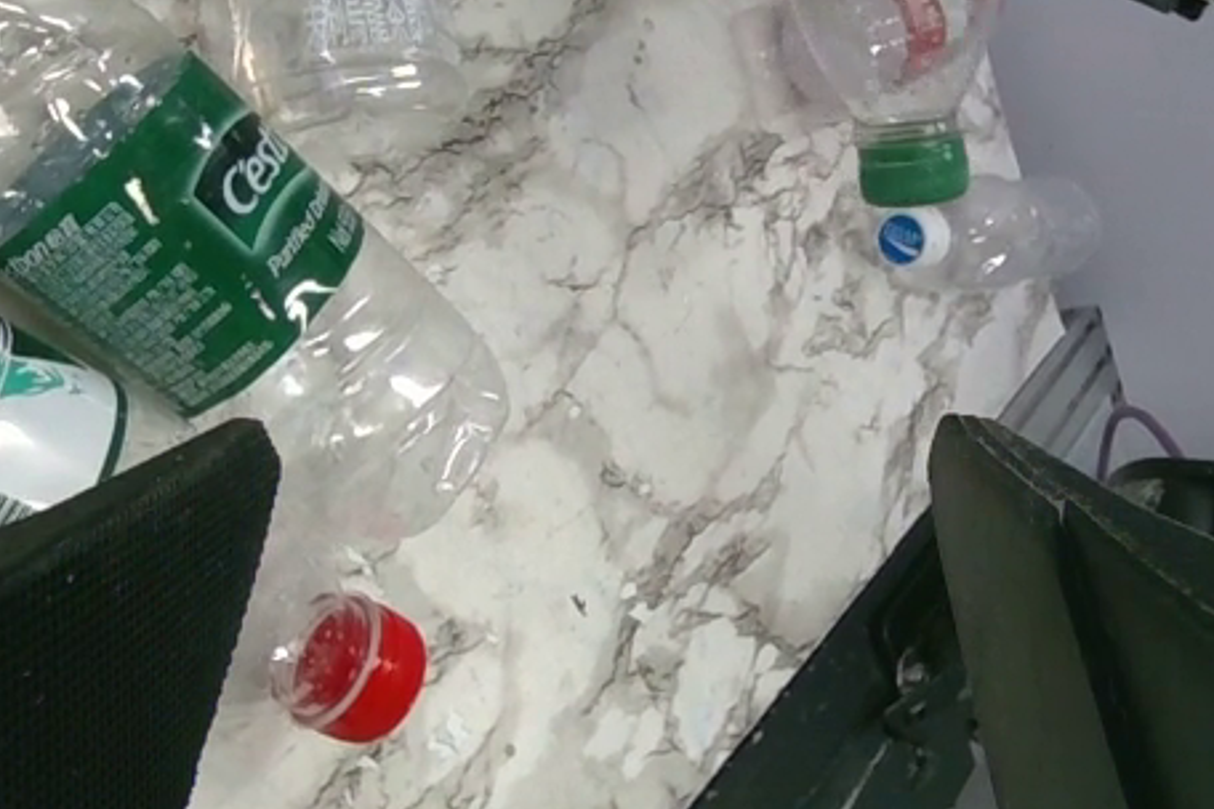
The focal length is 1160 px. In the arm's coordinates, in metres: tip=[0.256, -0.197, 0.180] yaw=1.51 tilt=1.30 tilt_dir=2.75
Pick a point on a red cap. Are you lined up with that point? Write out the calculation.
Red cap: pixel (358, 679)
Where the gripper would land if lowered straight down: (21, 514)
Gap right in the picture ≈ 0.061 m
Gap up in the picture ≈ -0.036 m
Picture right, in the arm's axes = (cos(yaw), sin(yaw)) = (cos(1.51), sin(1.51)) = (0.061, 0.998)
Picture up, in the arm's axes = (-sin(yaw), cos(yaw)) = (-0.998, 0.061)
Move = gap right · picture right + gap up · picture up = 0.061 · (0.061, 0.998) + (-0.036) · (-0.998, 0.061) = (0.040, 0.059) m
New position = tip + move = (0.256, -0.197) + (0.040, 0.059) = (0.296, -0.138) m
Length of the move = √(0.040² + 0.059²) = 0.071 m
Lined up (within 0.02 m)? 0.071 ≥ 0.02, so no
